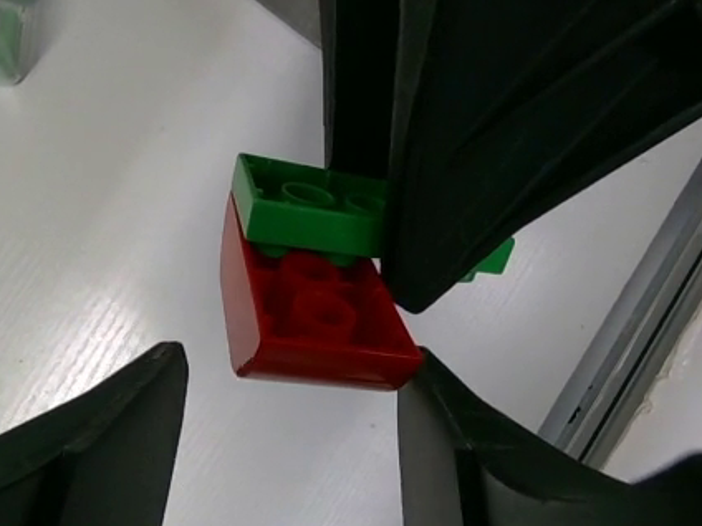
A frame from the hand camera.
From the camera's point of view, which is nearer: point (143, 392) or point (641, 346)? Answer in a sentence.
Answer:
Point (143, 392) is the nearer one.
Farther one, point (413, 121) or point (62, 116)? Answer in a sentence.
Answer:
Point (62, 116) is the more distant one.
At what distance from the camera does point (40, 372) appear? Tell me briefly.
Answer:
Around 12.2 inches.
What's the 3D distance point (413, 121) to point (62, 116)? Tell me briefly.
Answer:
Roughly 9.9 inches.
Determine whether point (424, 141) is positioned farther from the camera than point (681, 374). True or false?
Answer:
false
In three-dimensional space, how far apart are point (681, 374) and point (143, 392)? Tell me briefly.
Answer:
Just about 14.4 inches.
